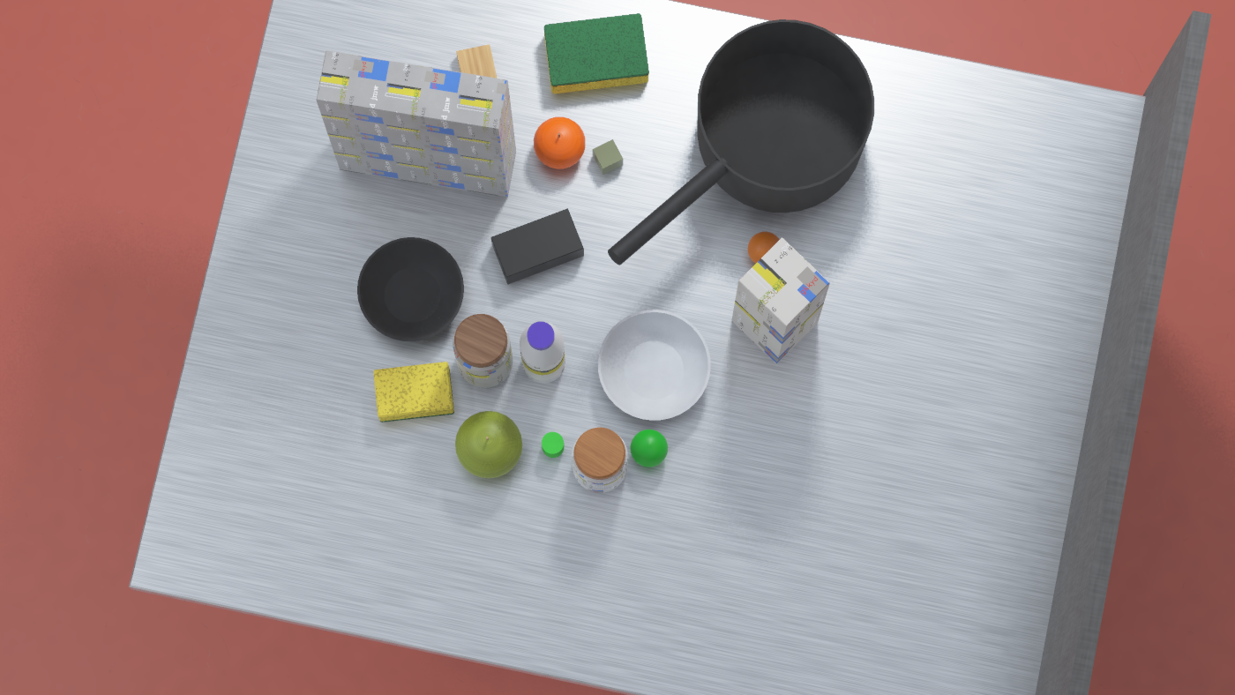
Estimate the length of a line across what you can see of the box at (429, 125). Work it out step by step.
True span ~ 22.8 cm
Opposite edges: (318, 107), (514, 139)
Span in pixels = sqrt((514 - 318)**2 + (139 - 107)**2) = 199 px
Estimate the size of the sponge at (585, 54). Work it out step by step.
True span ~ 11.3 cm
Opposite edges: (548, 59), (645, 47)
Span in pixels = sqrt((645 - 548)**2 + (59 - 47)**2) = 98 px
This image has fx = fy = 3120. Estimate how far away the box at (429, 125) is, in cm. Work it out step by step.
Depth = focal length * true span / span in pixels = 3120 * 22.8 / 199 = 357.5 cm
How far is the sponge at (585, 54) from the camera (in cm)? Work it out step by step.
Depth = focal length * true span / span in pixels = 3120 * 11.3 / 98 = 359.8 cm
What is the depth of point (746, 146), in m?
3.614
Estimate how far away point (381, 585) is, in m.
3.516
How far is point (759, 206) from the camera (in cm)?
358.9
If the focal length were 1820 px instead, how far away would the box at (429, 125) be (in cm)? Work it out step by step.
Depth = focal length * true span / span in pixels = 1820 * 22.8 / 199 = 208.5 cm
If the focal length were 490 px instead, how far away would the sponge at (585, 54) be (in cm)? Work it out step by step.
Depth = focal length * true span / span in pixels = 490 * 11.3 / 98 = 56.5 cm
